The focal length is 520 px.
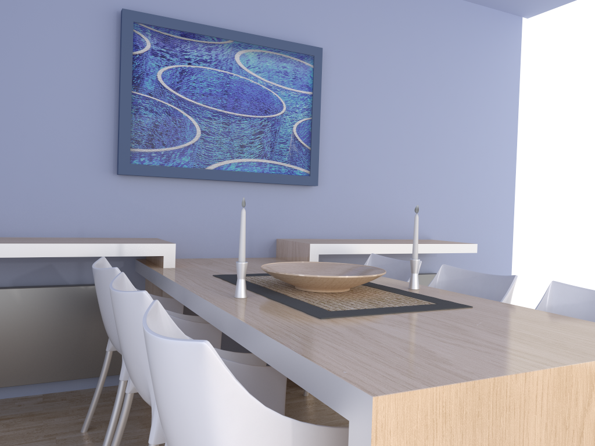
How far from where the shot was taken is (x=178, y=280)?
2.16 meters

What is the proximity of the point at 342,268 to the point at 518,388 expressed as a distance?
1.24m

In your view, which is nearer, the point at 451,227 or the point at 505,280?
the point at 505,280

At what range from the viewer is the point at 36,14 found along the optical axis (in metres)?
2.68

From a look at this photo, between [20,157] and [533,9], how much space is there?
3869 mm

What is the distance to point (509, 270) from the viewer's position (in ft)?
14.2

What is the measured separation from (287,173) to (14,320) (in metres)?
1.73

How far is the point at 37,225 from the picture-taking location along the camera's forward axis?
8.91 ft

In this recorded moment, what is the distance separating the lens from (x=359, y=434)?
894mm

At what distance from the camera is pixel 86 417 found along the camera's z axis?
2.31 metres

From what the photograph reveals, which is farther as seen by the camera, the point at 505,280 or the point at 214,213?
the point at 214,213

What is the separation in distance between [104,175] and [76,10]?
2.92 feet

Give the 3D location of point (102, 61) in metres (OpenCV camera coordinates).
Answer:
(-1.07, -0.89, 2.83)

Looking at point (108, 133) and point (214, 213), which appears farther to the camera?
point (214, 213)

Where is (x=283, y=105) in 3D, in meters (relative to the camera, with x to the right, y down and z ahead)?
(-0.09, -0.74, 3.26)

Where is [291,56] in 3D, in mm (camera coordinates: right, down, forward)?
(-35, -1057, 3271)

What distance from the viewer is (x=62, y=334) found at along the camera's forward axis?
271 cm

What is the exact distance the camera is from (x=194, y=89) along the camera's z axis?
2996mm

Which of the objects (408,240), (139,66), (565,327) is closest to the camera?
(565,327)

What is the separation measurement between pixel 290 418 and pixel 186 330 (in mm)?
1014

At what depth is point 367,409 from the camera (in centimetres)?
87

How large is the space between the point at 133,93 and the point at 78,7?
1.72 ft

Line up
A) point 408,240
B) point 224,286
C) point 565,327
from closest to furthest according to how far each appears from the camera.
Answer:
1. point 565,327
2. point 224,286
3. point 408,240
